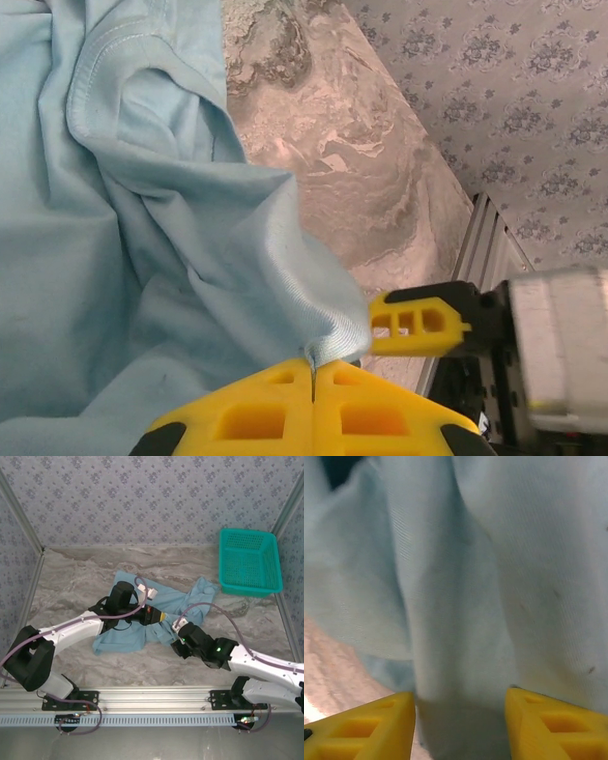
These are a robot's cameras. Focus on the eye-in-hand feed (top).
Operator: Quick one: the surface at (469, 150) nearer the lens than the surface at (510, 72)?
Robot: No
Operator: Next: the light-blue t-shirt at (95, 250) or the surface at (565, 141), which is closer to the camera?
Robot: light-blue t-shirt at (95, 250)
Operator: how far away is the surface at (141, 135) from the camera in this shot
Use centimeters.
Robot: 23.8
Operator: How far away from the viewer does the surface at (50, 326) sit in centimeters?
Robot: 18.1
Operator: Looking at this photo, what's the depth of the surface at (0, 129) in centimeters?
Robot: 20.1
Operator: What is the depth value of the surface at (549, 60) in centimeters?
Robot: 52.0
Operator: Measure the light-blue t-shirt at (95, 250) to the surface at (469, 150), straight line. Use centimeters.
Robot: 57.7
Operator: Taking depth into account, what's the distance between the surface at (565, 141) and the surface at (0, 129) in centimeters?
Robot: 63.3
